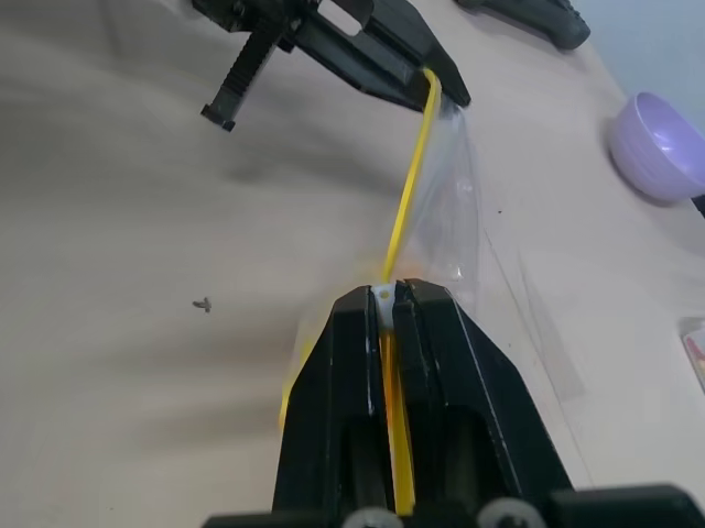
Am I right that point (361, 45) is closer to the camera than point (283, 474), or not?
nope
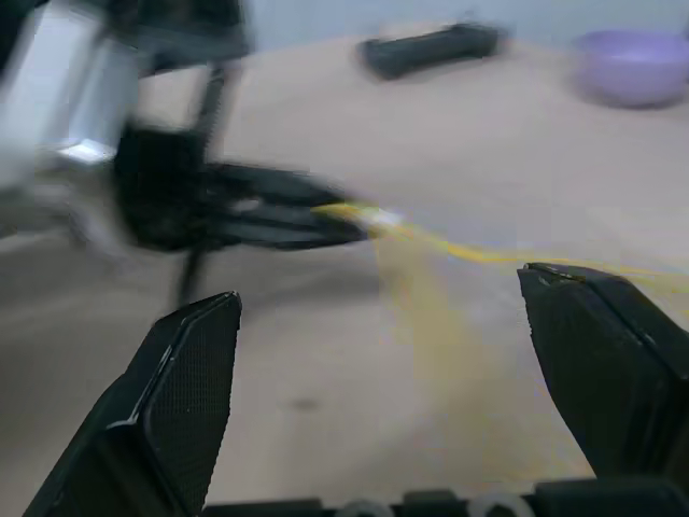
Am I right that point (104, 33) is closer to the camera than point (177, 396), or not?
nope
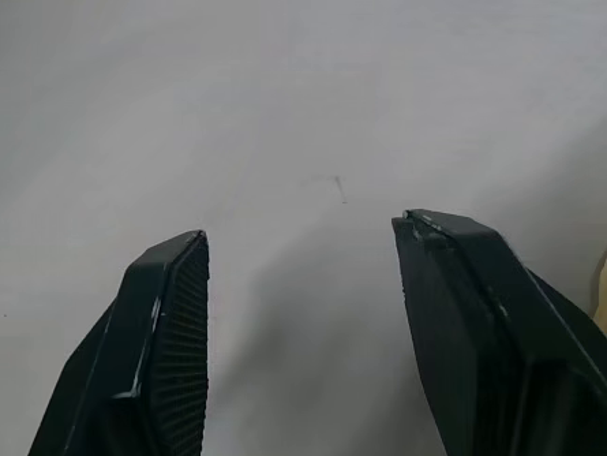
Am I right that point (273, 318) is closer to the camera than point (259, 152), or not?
yep
